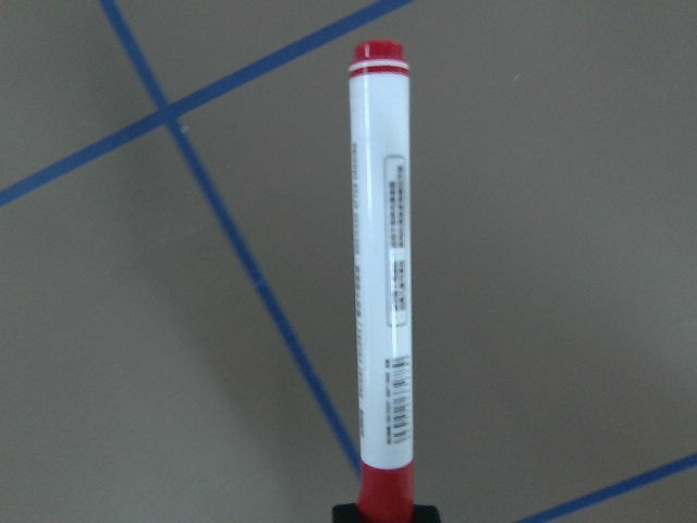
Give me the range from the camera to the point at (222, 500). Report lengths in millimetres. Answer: 387 millimetres
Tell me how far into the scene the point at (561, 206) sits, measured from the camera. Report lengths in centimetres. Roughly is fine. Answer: 34 centimetres
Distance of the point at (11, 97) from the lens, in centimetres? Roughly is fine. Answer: 34 centimetres
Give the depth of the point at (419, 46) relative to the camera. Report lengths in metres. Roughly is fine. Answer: 0.33 metres
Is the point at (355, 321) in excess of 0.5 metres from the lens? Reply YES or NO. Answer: NO
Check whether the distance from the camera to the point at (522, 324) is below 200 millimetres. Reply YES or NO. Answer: NO
